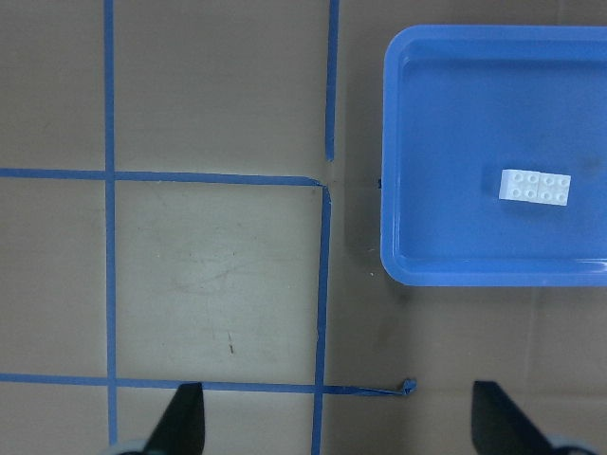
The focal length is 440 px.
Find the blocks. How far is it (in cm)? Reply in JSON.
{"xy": [536, 186], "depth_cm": 46.3}
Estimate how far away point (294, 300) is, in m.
0.50
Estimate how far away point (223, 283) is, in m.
0.50
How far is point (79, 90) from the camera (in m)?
0.48
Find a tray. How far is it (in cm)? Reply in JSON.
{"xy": [398, 266], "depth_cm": 46.3}
